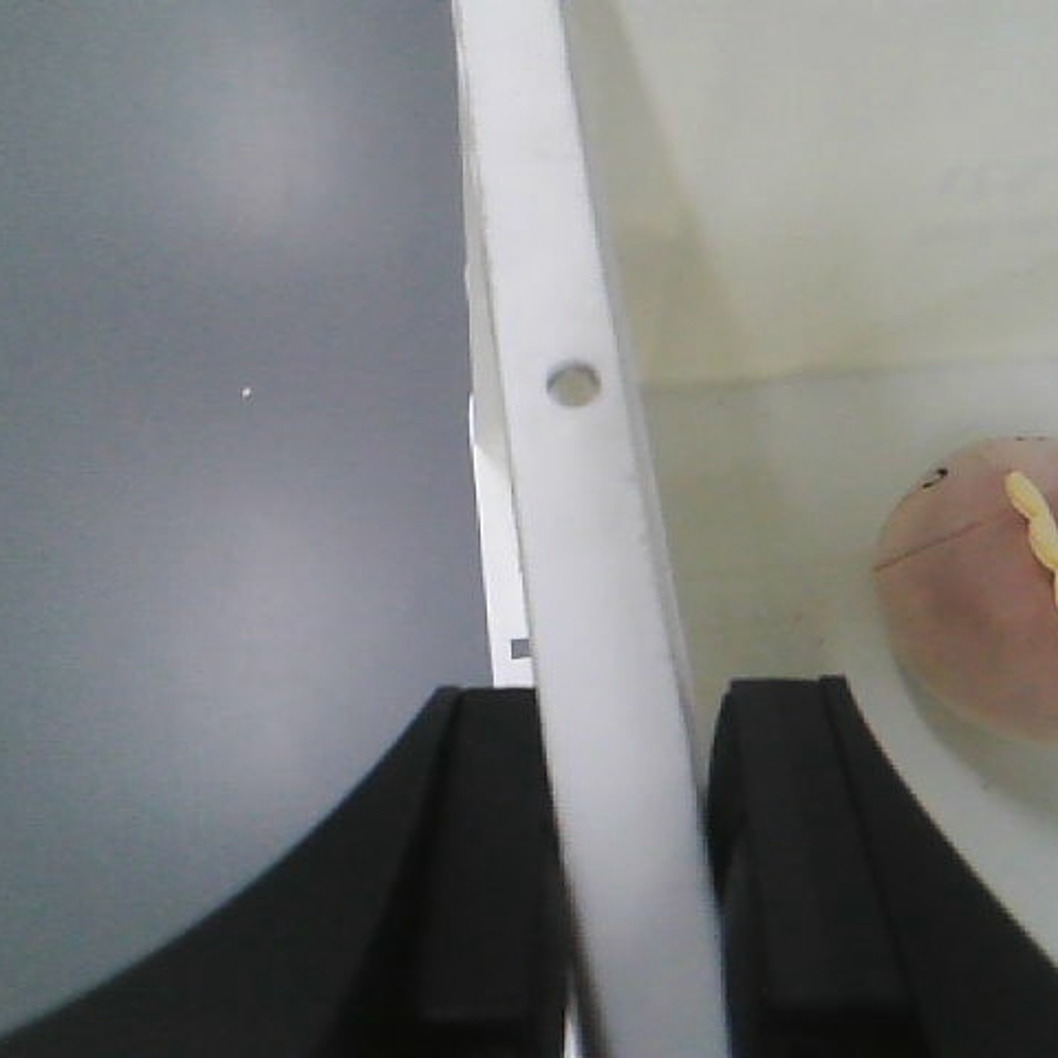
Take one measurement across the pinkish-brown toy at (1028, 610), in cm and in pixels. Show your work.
Real span ≈ 8.0 cm
Endpoints: (1028, 439), (1028, 737)
Span in the image = 737 - 439 = 298 px
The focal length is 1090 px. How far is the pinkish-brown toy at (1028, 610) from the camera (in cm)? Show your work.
Distance = focal length · real span / span in the image = 1090 · 8.0 / 298 = 29.3 cm
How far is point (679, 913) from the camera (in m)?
0.093
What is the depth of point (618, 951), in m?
0.091
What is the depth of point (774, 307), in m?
0.332
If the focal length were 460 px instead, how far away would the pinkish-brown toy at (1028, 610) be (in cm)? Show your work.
Distance = focal length · real span / span in the image = 460 · 8.0 / 298 = 12.3 cm
